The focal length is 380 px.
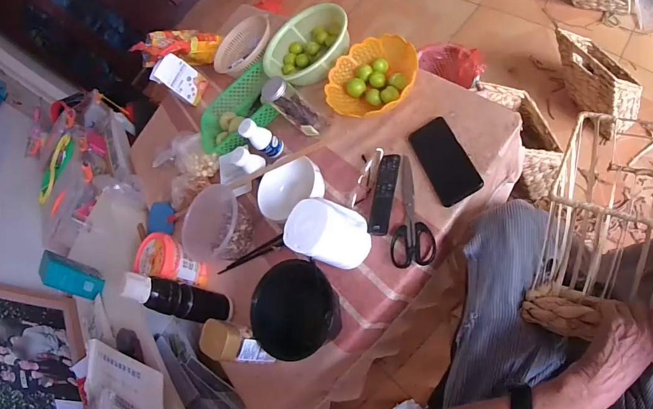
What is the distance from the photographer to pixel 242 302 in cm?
75.7

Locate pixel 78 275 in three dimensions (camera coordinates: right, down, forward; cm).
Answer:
(-65.3, 20.4, 83.7)

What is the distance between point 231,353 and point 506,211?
18.88 inches

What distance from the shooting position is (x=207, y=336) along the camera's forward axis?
1.871ft

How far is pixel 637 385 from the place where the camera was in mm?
320

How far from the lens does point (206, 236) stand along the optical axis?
79.3 centimetres

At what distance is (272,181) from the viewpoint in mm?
762

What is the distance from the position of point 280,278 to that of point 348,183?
0.728 ft

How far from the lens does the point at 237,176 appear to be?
87.4 centimetres

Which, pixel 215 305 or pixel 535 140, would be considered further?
pixel 535 140

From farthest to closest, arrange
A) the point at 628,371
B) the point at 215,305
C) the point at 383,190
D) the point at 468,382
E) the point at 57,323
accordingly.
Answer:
the point at 57,323, the point at 215,305, the point at 383,190, the point at 468,382, the point at 628,371

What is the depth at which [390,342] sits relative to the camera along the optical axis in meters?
0.709

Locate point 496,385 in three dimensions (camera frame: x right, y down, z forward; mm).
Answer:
(216, 244, 423)

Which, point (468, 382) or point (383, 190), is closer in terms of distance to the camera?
point (468, 382)

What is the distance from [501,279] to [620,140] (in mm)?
700

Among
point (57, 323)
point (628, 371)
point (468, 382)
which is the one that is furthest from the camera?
point (57, 323)

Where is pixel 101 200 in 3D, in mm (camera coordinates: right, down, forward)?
(-728, 7, 1074)

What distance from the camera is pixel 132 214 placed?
103.6 cm

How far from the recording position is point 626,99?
0.668 metres

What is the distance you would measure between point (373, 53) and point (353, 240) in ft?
1.324

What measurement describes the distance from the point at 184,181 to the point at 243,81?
0.303 m

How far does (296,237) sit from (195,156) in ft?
1.672
